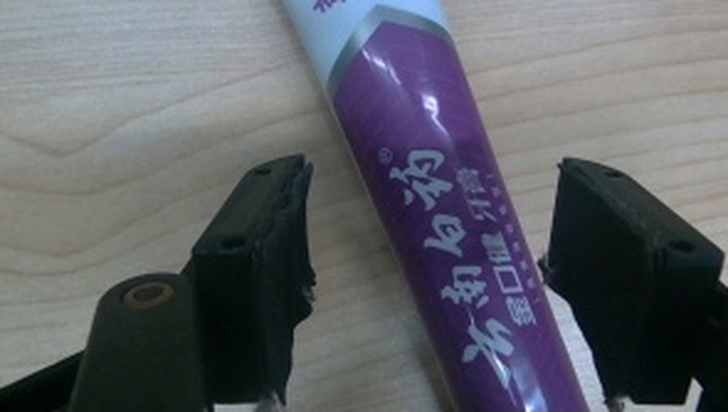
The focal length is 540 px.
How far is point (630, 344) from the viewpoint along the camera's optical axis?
7.7 centimetres

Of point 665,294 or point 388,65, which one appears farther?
point 388,65

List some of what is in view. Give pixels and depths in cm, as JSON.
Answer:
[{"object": "toothpaste tube", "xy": [440, 220], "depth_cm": 11.7}]

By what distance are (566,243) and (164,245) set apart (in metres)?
0.096

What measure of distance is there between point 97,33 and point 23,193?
1.75 inches

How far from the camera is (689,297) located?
0.071 m

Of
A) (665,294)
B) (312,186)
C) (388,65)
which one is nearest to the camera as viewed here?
(665,294)

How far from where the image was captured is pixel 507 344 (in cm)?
11.5

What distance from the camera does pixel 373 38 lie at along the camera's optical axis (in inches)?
4.72

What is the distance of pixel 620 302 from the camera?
0.261 ft

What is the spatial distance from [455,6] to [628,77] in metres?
0.054

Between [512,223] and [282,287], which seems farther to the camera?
[512,223]

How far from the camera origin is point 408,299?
0.469ft

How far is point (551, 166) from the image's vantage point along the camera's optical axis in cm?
14.7

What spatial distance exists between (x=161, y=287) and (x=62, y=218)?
79 millimetres

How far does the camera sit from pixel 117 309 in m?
0.069

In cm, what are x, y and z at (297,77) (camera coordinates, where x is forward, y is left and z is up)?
(14.1, 1.8, 3.4)

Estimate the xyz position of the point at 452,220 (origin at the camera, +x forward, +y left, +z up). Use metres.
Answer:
(0.117, -0.019, -0.003)
